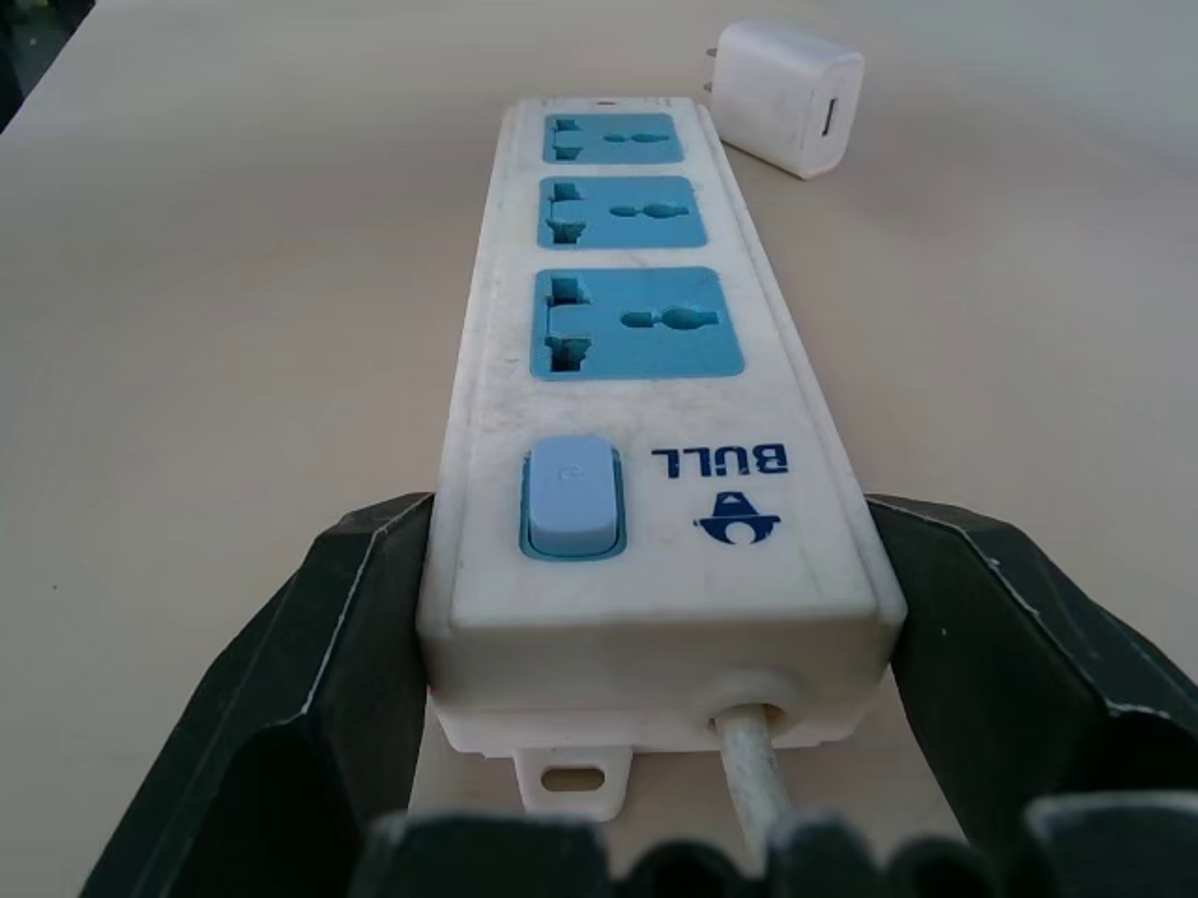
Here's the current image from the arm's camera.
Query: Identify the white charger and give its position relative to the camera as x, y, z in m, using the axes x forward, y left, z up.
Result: (0.215, -0.057, 0.107)
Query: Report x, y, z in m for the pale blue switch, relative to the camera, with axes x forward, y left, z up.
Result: (0.082, 0.002, -0.007)
